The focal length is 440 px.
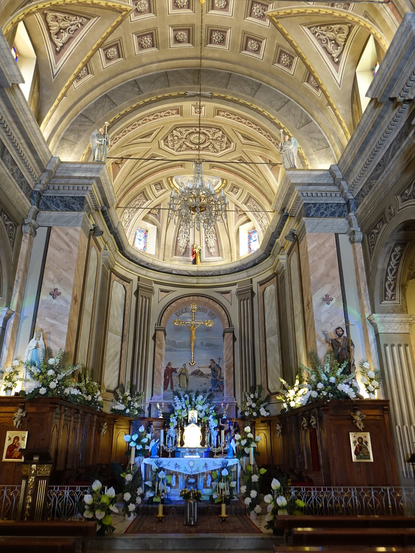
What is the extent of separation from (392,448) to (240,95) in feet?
37.3

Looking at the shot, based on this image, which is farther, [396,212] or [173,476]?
[173,476]

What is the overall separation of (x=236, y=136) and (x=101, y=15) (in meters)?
6.24

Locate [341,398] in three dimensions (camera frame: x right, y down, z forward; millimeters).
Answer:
(2872, 2606, 9375)

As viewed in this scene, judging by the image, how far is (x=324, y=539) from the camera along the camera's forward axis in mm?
5273

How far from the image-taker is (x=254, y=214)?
63.3 feet

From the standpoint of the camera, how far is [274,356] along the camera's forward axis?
16016 mm

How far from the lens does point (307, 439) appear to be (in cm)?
1052

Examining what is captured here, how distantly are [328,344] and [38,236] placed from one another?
796 centimetres

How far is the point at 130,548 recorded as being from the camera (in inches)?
286

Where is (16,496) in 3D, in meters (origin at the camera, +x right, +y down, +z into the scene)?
(-3.44, 3.96, 7.90)

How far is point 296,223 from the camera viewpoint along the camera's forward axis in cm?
1330

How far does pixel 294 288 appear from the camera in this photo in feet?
44.5

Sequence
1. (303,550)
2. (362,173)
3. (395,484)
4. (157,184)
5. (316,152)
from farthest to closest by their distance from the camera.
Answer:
(157,184) > (316,152) > (362,173) > (395,484) > (303,550)

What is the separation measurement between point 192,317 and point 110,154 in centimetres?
750

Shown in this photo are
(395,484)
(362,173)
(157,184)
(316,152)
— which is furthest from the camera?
(157,184)

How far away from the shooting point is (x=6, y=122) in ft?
32.1

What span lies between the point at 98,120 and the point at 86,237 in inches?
157

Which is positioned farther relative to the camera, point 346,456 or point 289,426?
point 289,426

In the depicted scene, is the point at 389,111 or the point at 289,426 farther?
the point at 289,426

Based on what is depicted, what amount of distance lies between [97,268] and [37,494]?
818cm

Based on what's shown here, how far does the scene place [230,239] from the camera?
2008 cm

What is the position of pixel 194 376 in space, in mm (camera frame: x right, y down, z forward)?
(-536, 4090, 17891)
